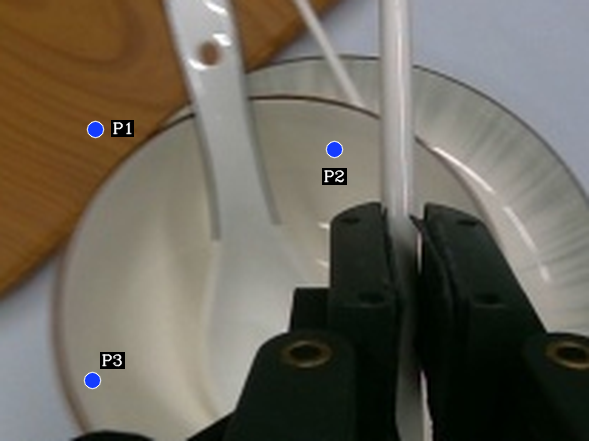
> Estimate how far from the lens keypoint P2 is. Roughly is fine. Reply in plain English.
About 18 centimetres from the camera.
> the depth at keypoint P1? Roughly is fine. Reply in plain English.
It's roughly 25 centimetres from the lens.
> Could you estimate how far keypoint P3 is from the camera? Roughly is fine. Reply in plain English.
That's 16 centimetres.
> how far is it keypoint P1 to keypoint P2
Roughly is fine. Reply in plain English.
Looks like 11 centimetres.
